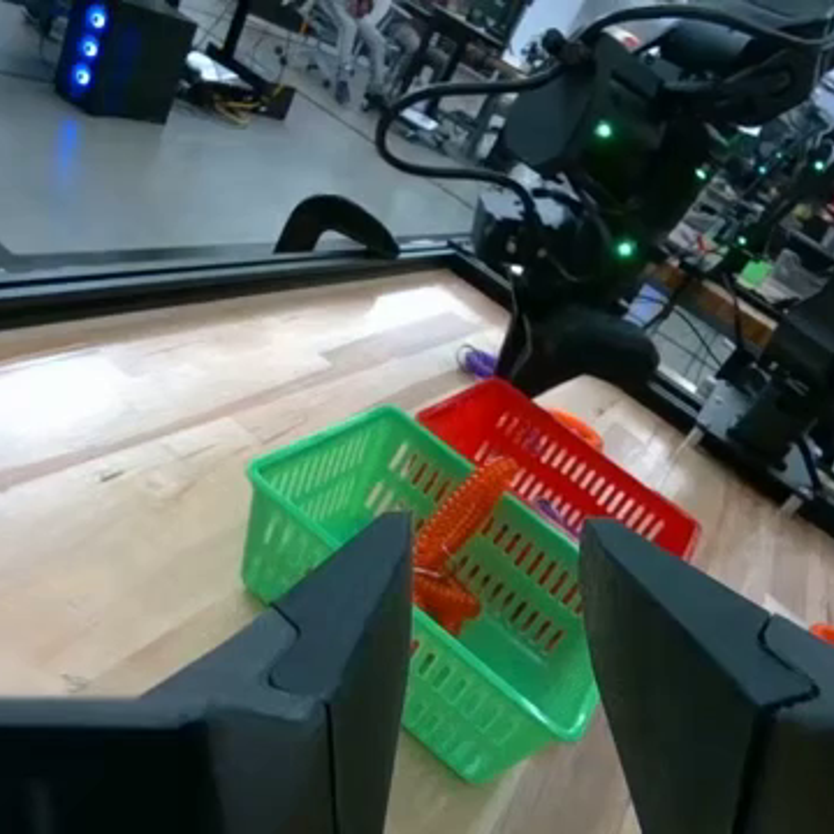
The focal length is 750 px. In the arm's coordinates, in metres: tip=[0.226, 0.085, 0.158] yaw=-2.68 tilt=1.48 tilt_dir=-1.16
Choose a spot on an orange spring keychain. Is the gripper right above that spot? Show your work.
Orange spring keychain: pixel (441, 594)
Going straight down, the gripper lands: below the image
Gap right in the image: about 0.054 m
Gap up in the image: about 0.167 m
Image right, in the arm's axes = (cos(yaw), sin(yaw)) = (cos(-2.68), sin(-2.68)) = (-0.895, -0.445)
Image up, in the arm's axes = (-sin(yaw), cos(yaw)) = (0.445, -0.895)
Move = gap right * image right + gap up * image up = 0.054 * (-0.895, -0.445) + 0.167 * (0.445, -0.895) = (0.026, -0.173) m
Target = tip + move = (0.226, 0.085) + (0.026, -0.173) = (0.252, -0.088) m
Length of the move = sqrt(0.026^2 + (-0.173)^2) = 0.175 m
Lined up (within 0.02 m)? 0.175 >= 0.02, so no
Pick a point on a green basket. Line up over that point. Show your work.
Green basket: pixel (501, 686)
Going straight down, the gripper lands: below the image
Gap right in the image: about 0.064 m
Gap up in the image: about 0.094 m
Image right, in the arm's axes = (cos(yaw), sin(yaw)) = (cos(-2.68), sin(-2.68)) = (-0.895, -0.445)
Image up, in the arm's axes = (-sin(yaw), cos(yaw)) = (0.445, -0.895)
Move = gap right * image right + gap up * image up = 0.064 * (-0.895, -0.445) + 0.094 * (0.445, -0.895) = (-0.015, -0.113) m
Target = tip + move = (0.226, 0.085) + (-0.015, -0.113) = (0.211, -0.028) m
Length of the move = sqrt((-0.015)^2 + (-0.113)^2) = 0.114 m
Already lined up (within 0.02 m)? 0.114 >= 0.02, so no
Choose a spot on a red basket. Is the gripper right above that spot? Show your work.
Red basket: pixel (487, 420)
Going straight down, the gripper lands: below the image
Gap right in the image: about 0.076 m
Gap up in the image: about 0.326 m
Image right, in the arm's axes = (cos(yaw), sin(yaw)) = (cos(-2.68), sin(-2.68)) = (-0.895, -0.445)
Image up, in the arm's axes = (-sin(yaw), cos(yaw)) = (0.445, -0.895)
Move = gap right * image right + gap up * image up = 0.076 * (-0.895, -0.445) + 0.326 * (0.445, -0.895) = (0.077, -0.326) m
Target = tip + move = (0.226, 0.085) + (0.077, -0.326) = (0.303, -0.241) m
Length of the move = sqrt(0.077^2 + (-0.326)^2) = 0.335 m
Lined up (within 0.02 m)? 0.335 >= 0.02, so no
